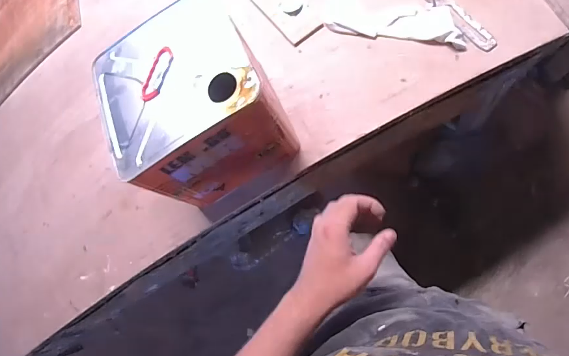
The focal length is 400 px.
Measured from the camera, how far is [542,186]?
1386mm

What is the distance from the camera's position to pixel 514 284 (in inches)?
52.01

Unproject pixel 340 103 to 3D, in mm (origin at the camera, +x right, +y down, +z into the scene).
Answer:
(101, -140, 744)

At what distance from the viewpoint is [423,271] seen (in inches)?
56.02

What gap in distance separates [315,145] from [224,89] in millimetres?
266

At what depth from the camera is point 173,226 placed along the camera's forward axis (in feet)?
2.541

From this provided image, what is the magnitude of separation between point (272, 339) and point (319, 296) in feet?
0.235

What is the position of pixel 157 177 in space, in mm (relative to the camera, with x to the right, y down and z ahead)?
(-183, -3, 555)

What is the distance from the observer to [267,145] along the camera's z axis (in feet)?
2.182

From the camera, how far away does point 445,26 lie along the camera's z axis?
71.4 cm

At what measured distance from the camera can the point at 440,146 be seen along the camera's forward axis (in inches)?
57.98

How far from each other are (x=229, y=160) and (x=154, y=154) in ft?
0.483

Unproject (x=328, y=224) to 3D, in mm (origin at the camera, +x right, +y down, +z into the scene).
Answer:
(48, 51, 438)

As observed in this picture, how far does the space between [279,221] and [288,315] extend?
107.6 cm

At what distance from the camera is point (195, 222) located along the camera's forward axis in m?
0.776

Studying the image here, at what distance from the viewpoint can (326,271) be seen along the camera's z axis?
42.0cm
